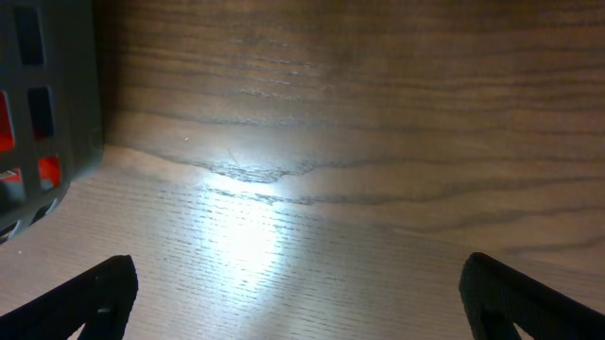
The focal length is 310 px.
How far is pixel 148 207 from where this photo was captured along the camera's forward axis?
224 millimetres

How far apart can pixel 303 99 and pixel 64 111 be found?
0.430ft

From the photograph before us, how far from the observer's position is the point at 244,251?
222 millimetres

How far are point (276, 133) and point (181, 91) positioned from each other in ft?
0.216

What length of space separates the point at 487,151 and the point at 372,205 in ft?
0.233

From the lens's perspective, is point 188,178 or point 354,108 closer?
point 354,108

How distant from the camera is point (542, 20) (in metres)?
0.147

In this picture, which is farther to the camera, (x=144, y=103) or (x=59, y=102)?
(x=144, y=103)

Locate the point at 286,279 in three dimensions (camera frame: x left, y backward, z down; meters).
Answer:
(0.009, -0.223, 0.080)

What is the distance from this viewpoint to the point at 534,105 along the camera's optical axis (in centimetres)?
15.9

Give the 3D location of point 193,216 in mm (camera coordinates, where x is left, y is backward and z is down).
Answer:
(76, -220, 35)

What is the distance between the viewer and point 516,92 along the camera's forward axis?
15.9 centimetres

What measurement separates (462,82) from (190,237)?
0.668 ft

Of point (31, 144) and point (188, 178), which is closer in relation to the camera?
point (31, 144)

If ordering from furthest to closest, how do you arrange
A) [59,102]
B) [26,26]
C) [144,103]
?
[144,103], [59,102], [26,26]

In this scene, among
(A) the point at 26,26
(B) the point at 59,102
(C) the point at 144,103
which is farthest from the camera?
(C) the point at 144,103

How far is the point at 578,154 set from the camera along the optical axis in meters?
0.163

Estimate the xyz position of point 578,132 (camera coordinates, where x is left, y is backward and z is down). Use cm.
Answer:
(-14.6, -16.0, -1.9)

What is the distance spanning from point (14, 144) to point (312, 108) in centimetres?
14.7

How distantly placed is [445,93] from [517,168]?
0.059 m

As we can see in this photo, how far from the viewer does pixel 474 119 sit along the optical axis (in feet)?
0.546

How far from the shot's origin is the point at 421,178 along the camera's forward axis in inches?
7.17

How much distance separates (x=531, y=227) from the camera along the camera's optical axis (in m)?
0.180
